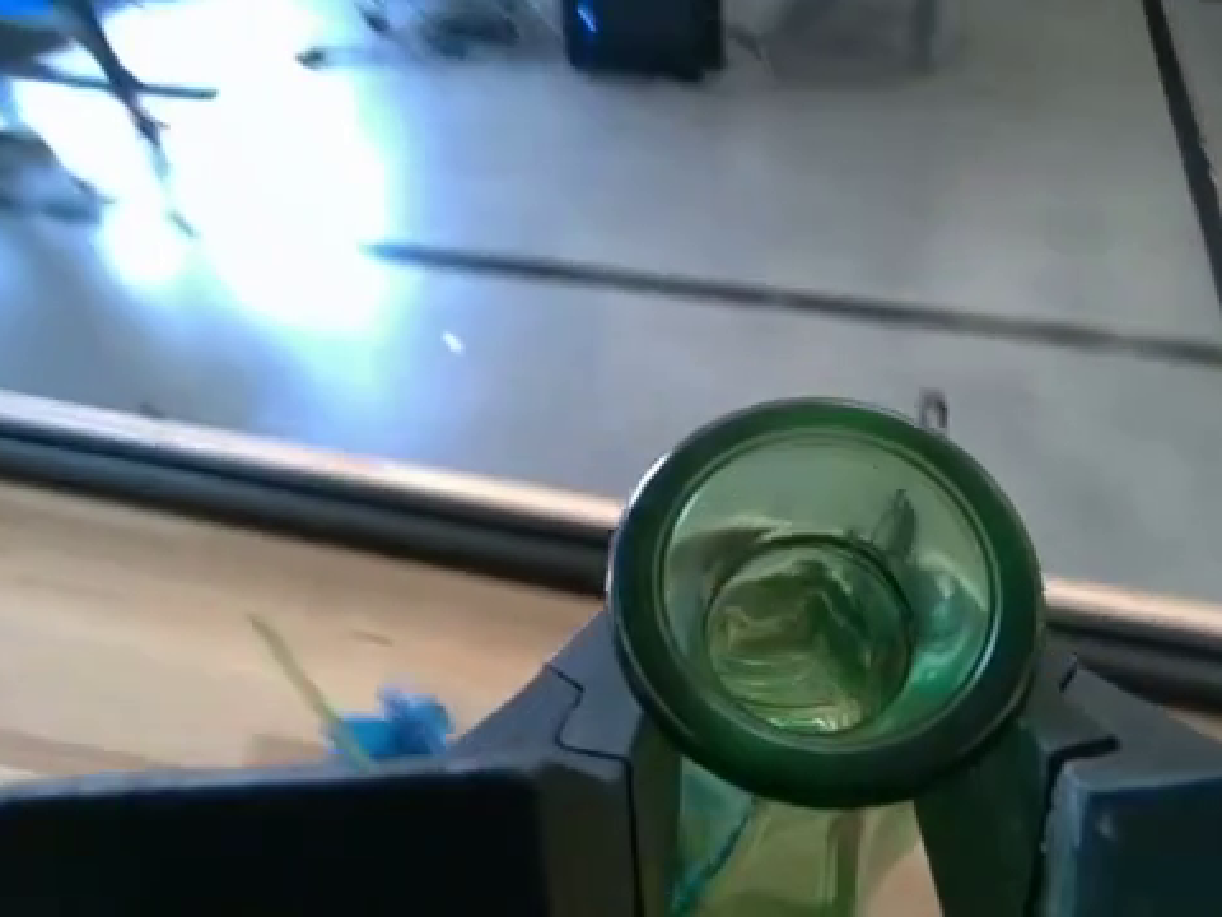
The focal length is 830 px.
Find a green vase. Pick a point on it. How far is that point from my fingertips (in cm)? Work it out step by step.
Where the fingertips would meet: pixel (807, 603), depth ≈ 10.9 cm
Green vase: pixel (826, 589), depth ≈ 8.3 cm
Forward = object depth − fingertip depth = 8.3 − 10.9 = -2.6 cm
Right of the fingertips ≈ -0.1 cm
Down from the fingertips ≈ -0.6 cm
Straight-line distance = √(forward² + right² + down²) = √((-2.6)² + (-0.1)² + (-0.6)²) = 2.7 cm
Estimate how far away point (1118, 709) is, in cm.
6.8
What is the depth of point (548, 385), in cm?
161.4
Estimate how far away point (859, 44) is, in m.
2.803
